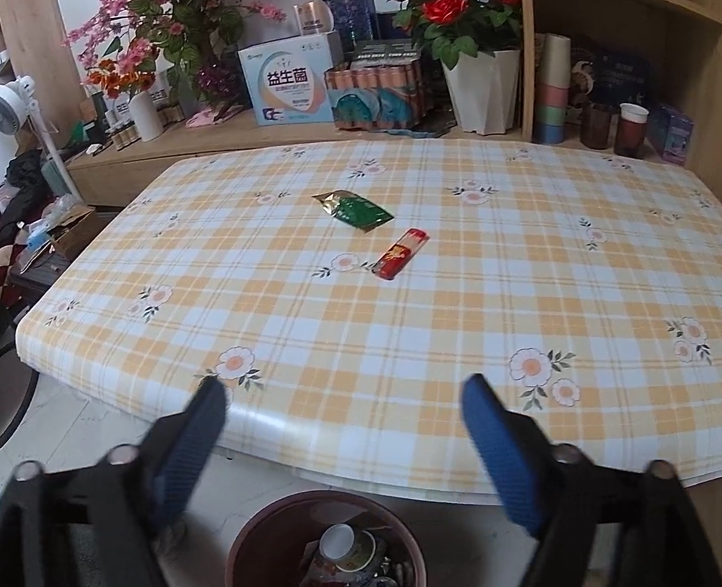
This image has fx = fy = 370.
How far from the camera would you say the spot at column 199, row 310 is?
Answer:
0.388 metres
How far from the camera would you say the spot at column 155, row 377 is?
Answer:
0.327 metres
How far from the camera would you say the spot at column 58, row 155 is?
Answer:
1.252 metres
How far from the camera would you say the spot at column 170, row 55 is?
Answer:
0.963 metres
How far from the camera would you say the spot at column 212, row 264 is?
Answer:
0.447 metres
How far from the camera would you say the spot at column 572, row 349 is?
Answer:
0.291 metres
